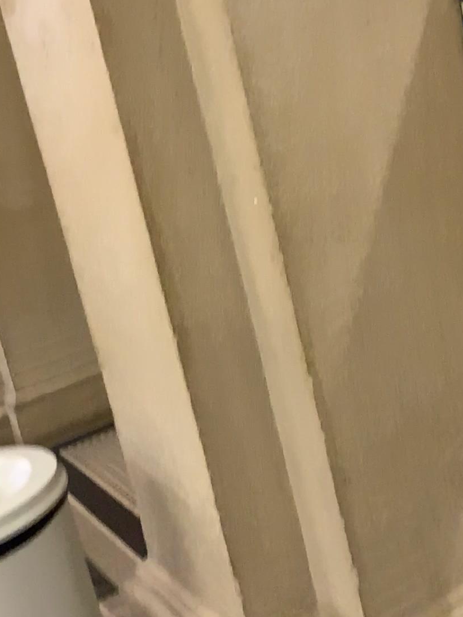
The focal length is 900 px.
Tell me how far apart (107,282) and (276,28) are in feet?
2.30

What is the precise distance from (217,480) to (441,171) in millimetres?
803

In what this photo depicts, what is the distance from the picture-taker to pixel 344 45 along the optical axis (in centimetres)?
175

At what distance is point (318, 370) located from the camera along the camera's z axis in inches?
70.8

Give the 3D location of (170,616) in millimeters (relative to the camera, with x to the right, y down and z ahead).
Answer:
(-150, 755, 2259)

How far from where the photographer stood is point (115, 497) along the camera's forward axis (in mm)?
3421

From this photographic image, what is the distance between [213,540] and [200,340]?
442mm

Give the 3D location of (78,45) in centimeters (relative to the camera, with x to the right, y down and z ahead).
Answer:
(-30, -52, 175)

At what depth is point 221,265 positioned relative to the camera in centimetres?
187

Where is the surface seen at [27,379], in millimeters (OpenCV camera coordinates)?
(-957, 331, 4208)

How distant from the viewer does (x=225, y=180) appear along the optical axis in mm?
1805

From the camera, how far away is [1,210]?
4124mm

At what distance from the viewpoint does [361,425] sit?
1.87m

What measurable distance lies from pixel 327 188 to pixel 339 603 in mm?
869

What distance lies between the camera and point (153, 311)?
185 cm

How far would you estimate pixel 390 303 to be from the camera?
6.14 ft
